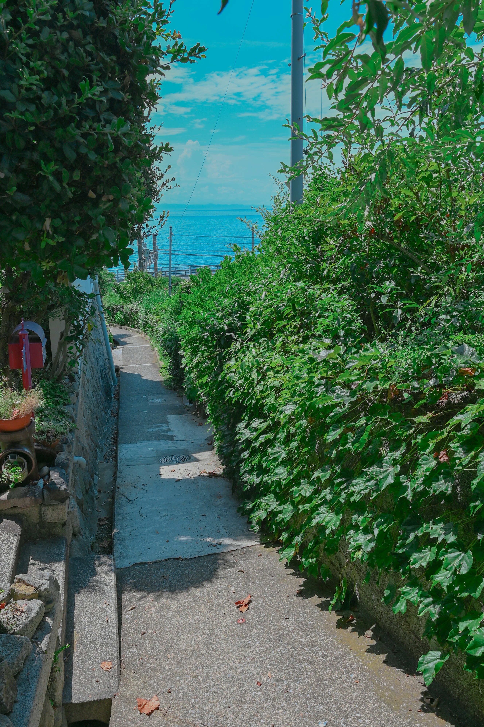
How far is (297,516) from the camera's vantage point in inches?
191

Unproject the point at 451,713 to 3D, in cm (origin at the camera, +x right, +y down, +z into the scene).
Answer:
(113, 189, 309)

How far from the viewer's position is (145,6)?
7.12 feet

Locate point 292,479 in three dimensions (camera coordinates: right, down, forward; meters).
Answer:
(0.39, 0.91, 4.44)

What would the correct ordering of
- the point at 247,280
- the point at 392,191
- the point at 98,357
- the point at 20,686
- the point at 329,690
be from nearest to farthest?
the point at 20,686, the point at 329,690, the point at 392,191, the point at 247,280, the point at 98,357

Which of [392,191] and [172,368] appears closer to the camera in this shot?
[392,191]

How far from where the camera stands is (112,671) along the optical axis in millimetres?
3785

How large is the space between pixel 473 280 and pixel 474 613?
213 cm

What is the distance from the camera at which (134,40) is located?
6.82ft

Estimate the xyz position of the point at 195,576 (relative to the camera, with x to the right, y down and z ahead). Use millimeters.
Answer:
(-409, 1865, 4916)

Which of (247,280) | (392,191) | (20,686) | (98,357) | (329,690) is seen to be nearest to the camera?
(20,686)

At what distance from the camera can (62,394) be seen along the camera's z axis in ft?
25.3

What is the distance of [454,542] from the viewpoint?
2649 mm

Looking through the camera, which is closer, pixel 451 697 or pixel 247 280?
pixel 451 697

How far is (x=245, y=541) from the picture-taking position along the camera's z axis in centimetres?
553

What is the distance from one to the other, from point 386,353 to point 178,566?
3.01 m

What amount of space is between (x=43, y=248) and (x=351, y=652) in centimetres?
317

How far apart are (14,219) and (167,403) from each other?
12305 millimetres

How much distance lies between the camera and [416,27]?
188 cm

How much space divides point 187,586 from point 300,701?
65.2 inches

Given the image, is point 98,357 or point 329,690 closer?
point 329,690

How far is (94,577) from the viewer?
4.81m

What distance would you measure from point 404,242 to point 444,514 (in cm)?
236
